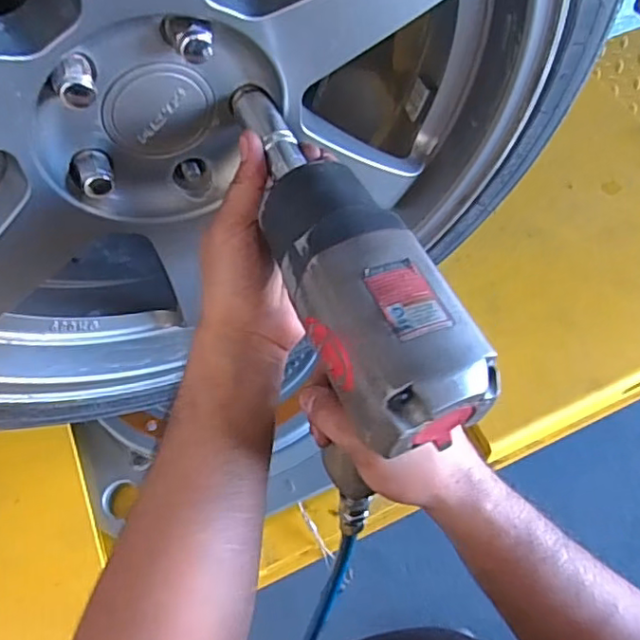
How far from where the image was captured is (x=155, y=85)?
360mm

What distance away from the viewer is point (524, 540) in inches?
13.01

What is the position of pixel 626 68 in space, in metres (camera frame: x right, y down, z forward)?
(0.462, -0.377, 0.865)

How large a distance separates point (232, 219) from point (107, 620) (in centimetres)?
23.4

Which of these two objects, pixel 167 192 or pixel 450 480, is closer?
pixel 450 480

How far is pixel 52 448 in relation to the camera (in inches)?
24.76

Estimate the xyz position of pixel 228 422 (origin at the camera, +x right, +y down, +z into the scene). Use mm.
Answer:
(-54, 61, 355)

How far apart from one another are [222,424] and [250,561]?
87 mm

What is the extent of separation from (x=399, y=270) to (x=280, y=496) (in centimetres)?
39.9

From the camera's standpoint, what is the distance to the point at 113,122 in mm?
368

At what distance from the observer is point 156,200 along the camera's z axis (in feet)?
1.38

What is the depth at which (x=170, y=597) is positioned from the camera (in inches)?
12.95

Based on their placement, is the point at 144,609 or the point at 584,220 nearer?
the point at 144,609

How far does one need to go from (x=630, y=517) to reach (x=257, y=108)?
1489 mm

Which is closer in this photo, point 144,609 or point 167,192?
point 144,609

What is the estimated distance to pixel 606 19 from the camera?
1.222 feet

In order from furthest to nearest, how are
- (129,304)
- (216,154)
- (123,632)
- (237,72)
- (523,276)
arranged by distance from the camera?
(523,276)
(129,304)
(216,154)
(237,72)
(123,632)

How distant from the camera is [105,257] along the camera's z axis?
564mm

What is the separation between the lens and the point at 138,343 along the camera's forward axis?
1.756 feet

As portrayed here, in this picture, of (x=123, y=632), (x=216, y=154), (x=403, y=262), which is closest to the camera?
(x=403, y=262)

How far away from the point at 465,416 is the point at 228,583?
178 mm

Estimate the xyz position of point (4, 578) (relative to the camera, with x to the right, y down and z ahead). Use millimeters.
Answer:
(-295, 245, 572)

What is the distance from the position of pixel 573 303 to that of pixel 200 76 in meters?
0.49
